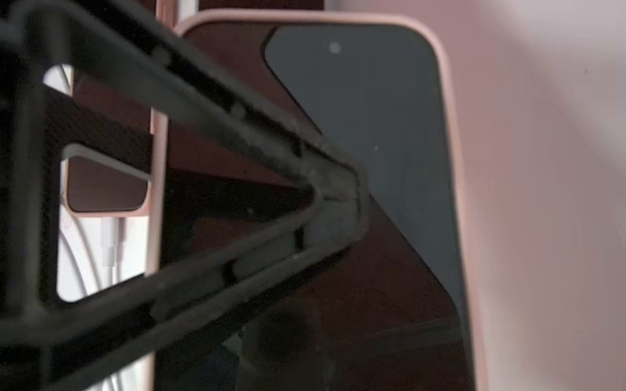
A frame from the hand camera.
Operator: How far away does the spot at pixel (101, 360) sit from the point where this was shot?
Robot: 6.2 centimeters
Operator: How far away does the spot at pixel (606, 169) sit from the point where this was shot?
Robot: 13.7 centimeters
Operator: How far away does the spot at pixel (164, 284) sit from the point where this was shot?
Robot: 7.0 centimeters
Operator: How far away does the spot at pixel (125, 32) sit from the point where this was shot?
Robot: 7.2 centimeters
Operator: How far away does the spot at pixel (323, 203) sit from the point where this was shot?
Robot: 9.4 centimeters
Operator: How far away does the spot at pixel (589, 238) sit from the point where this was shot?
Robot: 13.6 centimeters
